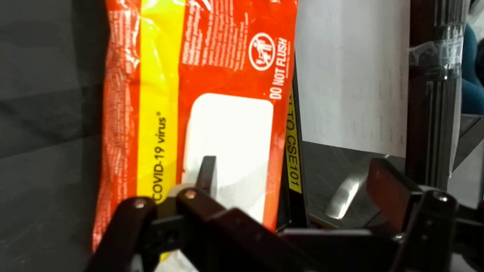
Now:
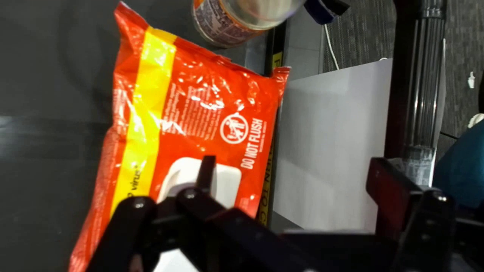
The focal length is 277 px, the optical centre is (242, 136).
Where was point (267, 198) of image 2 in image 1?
[293, 120]
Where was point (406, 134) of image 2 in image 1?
[436, 11]
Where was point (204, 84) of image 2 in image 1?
out of view
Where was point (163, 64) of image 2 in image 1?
out of view
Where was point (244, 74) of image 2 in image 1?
out of view
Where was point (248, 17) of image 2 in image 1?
out of view
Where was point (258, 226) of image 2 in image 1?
on the gripper
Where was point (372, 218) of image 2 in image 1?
[389, 110]
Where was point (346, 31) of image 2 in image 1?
out of view
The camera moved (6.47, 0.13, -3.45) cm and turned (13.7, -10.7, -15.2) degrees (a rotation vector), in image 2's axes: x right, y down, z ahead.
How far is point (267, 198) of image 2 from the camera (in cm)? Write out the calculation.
Match in image 1: (293, 120)
Lens distortion: small
Without the rotation = (293, 120) rotated by (-13.7, 10.7, 15.2) degrees = (344, 210)
Shift in x = 344 - 267 = 77 px
Pixels from centre = 344 - 242 = 102 px
Depth = (focal length · move right - pixels from centre · move ahead) / shift = (277 · 6.47 - 102 · (-3.45)) / 77 = (1792.19 - (-351.9)) / 77 = 2144.09 / 77 = 27.8 cm
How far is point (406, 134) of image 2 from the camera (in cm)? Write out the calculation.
Match in image 1: (436, 11)
Lens distortion: small
Without the rotation = (436, 11) rotated by (-13.7, 10.7, 15.2) degrees = (532, 136)
Shift in x = 532 - 406 = 126 px
Pixels from centre = 532 - 242 = 290 px
Depth = (focal length · move right - pixels from centre · move ahead) / shift = (277 · 6.47 - 290 · (-3.45)) / 126 = (1792.19 - (-1000.5)) / 126 = 2792.69 / 126 = 22.2 cm
